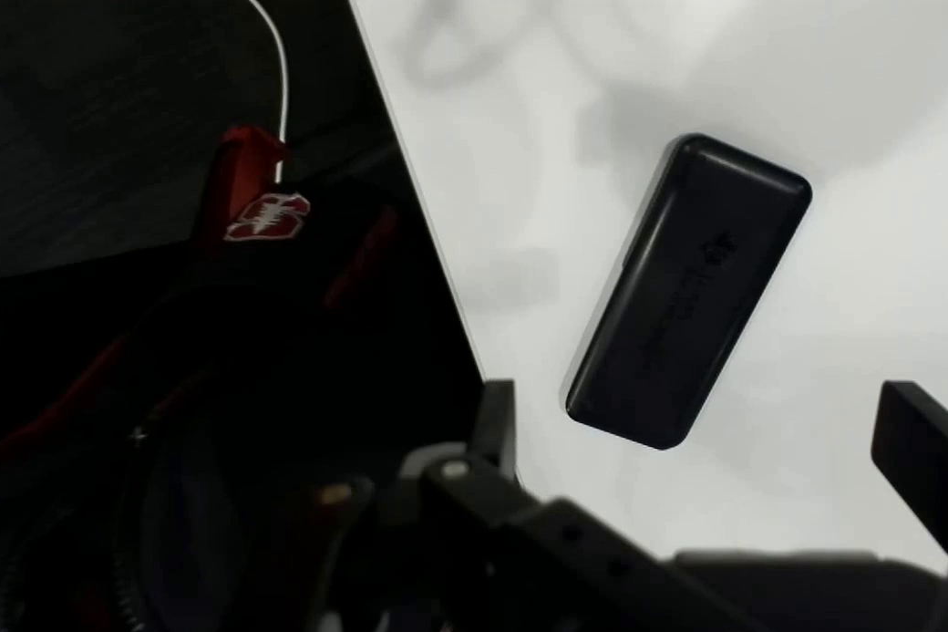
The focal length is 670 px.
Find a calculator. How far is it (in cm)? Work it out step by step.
Pixel: (654, 374)
Edge pixels: (624, 437), (747, 153)
Apparent size = √((747 - 624)² + (437 - 153)²) = 309 px
Physical size ≈ 19.1 cm
Depth = focal length · physical size / apparent size = 670 · 19.1 / 309 = 41.4 cm
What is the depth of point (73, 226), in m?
1.120
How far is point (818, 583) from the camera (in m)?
0.090
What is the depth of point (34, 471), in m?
0.317
